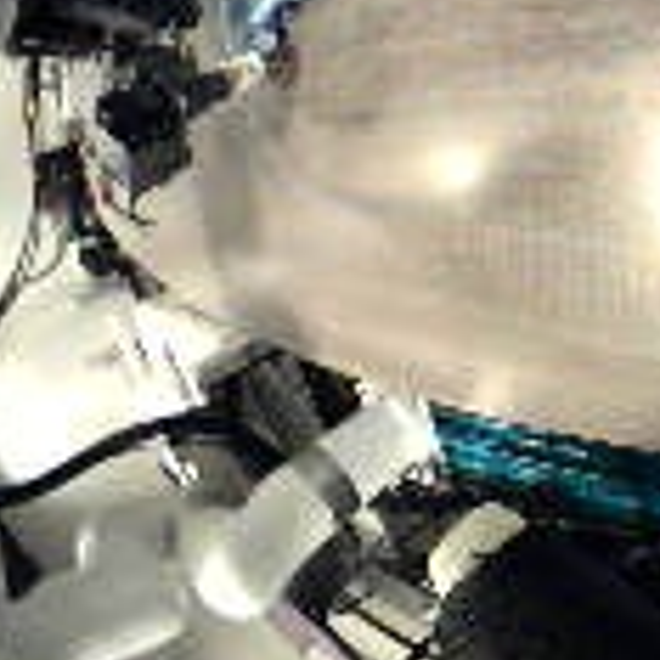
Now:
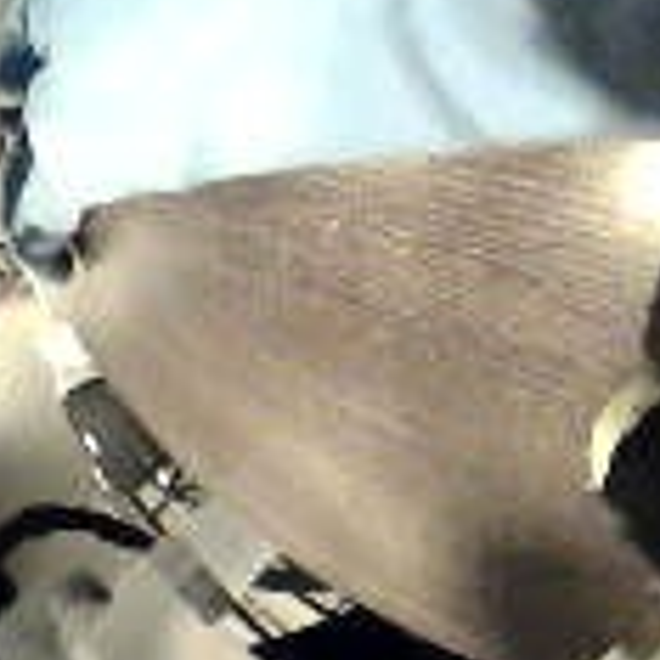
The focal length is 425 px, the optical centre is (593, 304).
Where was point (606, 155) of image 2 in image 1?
[631, 17]
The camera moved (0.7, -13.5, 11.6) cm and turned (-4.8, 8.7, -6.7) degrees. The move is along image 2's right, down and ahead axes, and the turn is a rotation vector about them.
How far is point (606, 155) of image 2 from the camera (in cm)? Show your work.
In image 1: (631, 17)
Lens distortion: too large to triangulate
Depth ~ 6.2 cm
